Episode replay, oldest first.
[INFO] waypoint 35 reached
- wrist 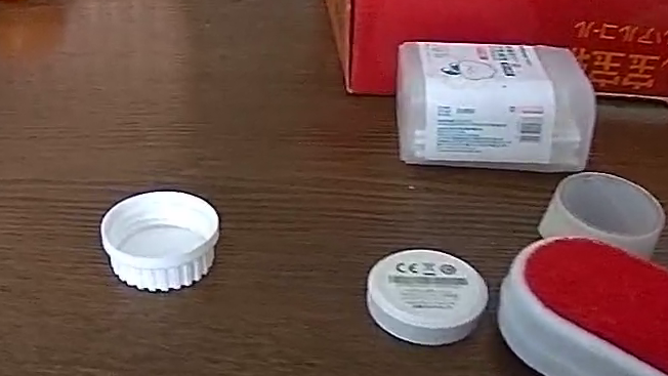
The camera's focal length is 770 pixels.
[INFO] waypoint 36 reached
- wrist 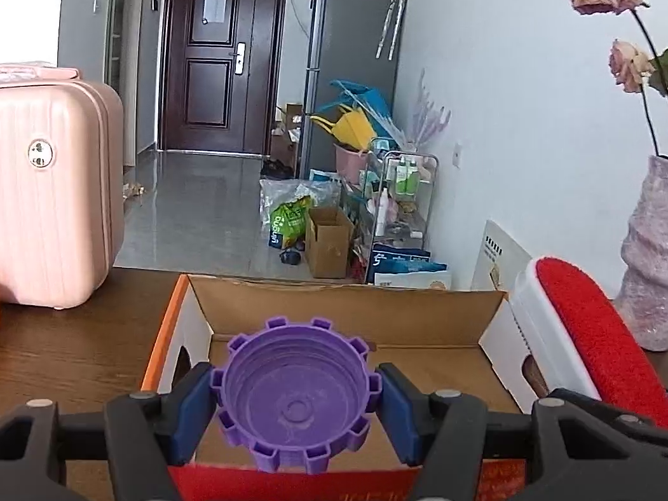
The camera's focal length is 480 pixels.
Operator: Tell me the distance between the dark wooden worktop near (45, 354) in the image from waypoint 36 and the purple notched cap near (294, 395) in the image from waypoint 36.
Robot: 35.2 cm
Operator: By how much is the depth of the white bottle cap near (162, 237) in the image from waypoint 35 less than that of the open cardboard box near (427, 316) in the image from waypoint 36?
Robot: 19.8 cm
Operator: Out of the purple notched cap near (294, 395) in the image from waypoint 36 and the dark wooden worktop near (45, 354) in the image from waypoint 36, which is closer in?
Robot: the purple notched cap
